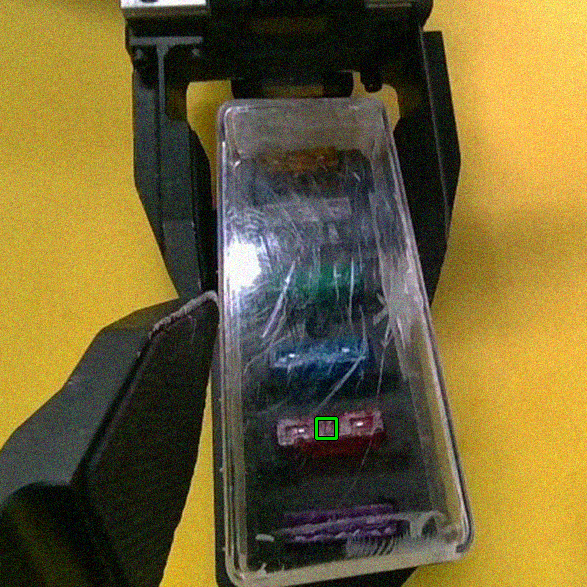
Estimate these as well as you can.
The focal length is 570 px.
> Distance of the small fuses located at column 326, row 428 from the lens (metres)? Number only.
0.109
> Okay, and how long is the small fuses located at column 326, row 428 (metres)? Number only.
0.020
